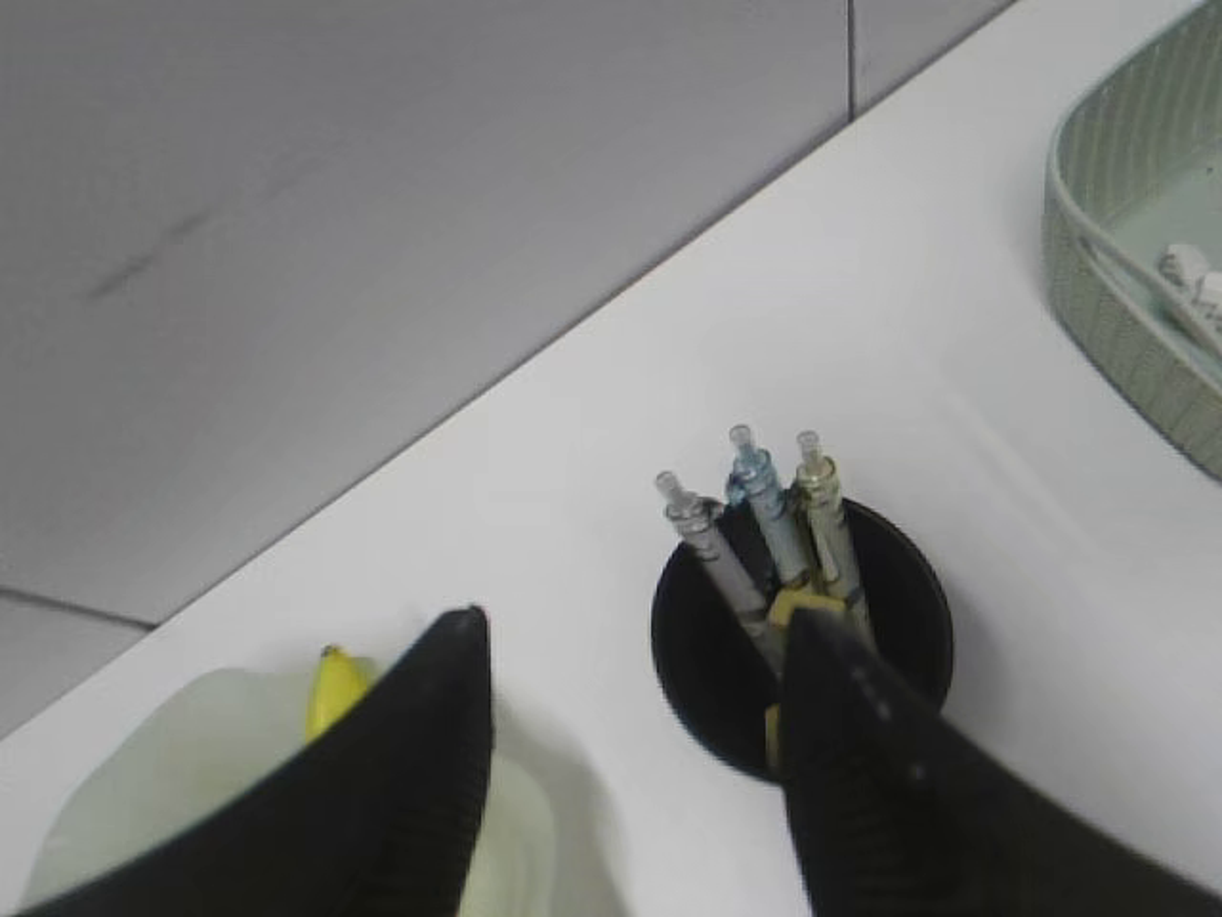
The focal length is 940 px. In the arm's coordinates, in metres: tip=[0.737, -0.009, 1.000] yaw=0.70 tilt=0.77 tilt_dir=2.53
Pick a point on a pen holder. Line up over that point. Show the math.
Pen holder: at (718, 686)
Spot straight below the gripper: (751, 747)
Gap right in the picture ≈ -0.009 m
Gap up in the picture ≈ 0.017 m
Picture right, in the arm's axes = (cos(yaw), sin(yaw)) = (cos(0.70), sin(0.70)) = (0.765, 0.644)
Picture up, in the arm's axes = (-sin(yaw), cos(yaw)) = (-0.644, 0.765)
Move = gap right × picture right + gap up × picture up = -0.009 × (0.765, 0.644) + 0.017 × (-0.644, 0.765) = (-0.018, 0.007) m
Target = tip + move = (0.737, -0.009) + (-0.018, 0.007) = (0.719, -0.002) m
Distance to move = √((-0.018)² + 0.007²) = 0.019 m
Lined up before moving (within 0.02 m)? 0.019 < 0.02, so yes
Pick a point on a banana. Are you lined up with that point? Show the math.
Banana: at (340, 679)
Spot straight below the gripper: (751, 747)
Gap right in the picture ≈ -0.140 m
Gap up in the picture ≈ 0.023 m
Picture right, in the arm's axes = (cos(yaw), sin(yaw)) = (cos(0.70), sin(0.70)) = (0.765, 0.644)
Picture up, in the arm's axes = (-sin(yaw), cos(yaw)) = (-0.644, 0.765)
Move = gap right × picture right + gap up × picture up = -0.140 × (0.765, 0.644) + 0.023 × (-0.644, 0.765) = (-0.122, -0.073) m
Target = tip + move = (0.737, -0.009) + (-0.122, -0.073) = (0.615, -0.082) m
Distance to move = √((-0.122)² + (-0.073)²) = 0.142 m
Lined up (within 0.02 m)? 0.142 ≥ 0.02, so no
